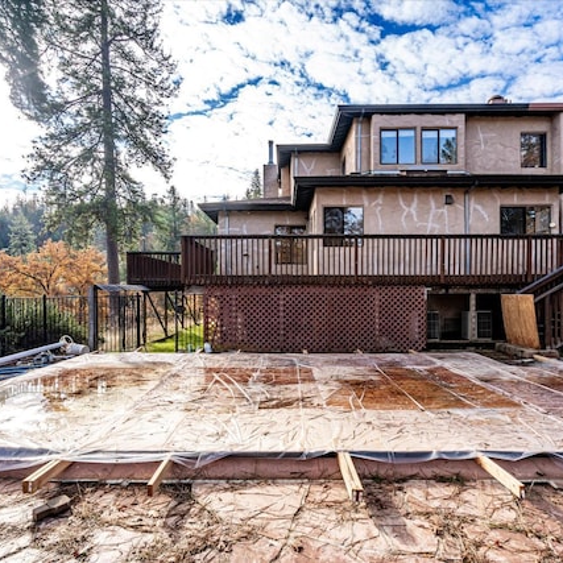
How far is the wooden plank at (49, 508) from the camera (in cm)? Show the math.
Edges: (31, 516), (71, 500)
True size ≈ 32.7 cm
Size in the image = √((71 − 31)² + (516 − 500)²) = 43 px
Focal length ≈ 350 px
Depth = focal length × true size ÷ size in the image = 350 × 32.7 ÷ 43 = 266.2 cm
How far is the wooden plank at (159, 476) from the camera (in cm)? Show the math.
Edges: (169, 456), (148, 494)
True size ≈ 35.2 cm
Size in the image = √((169 − 148)² + (494 − 456)²) = 43 px
Depth = focal length × true size ÷ size in the image = 350 × 35.2 ÷ 43 = 286.5 cm
